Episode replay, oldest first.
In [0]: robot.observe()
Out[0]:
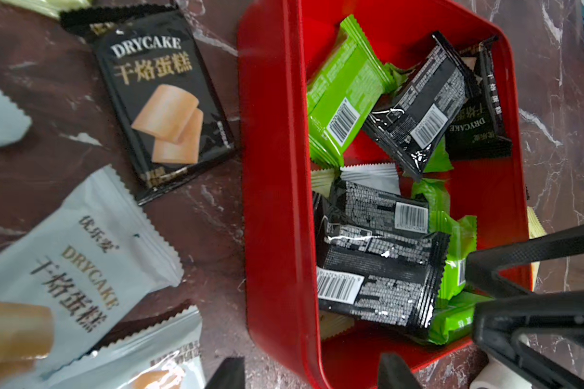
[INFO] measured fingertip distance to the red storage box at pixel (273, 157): 7.8 cm
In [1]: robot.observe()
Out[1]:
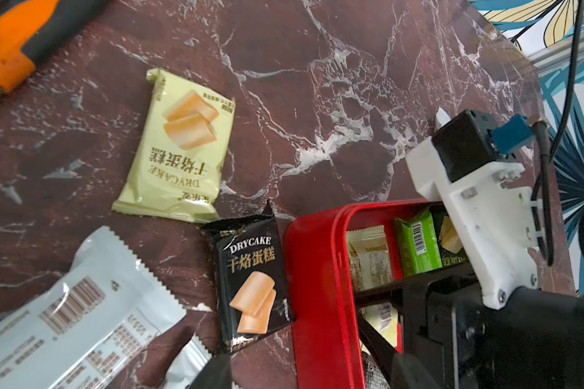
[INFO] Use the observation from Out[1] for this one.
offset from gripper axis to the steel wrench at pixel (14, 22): Left: 13.2 cm; up: 8.4 cm
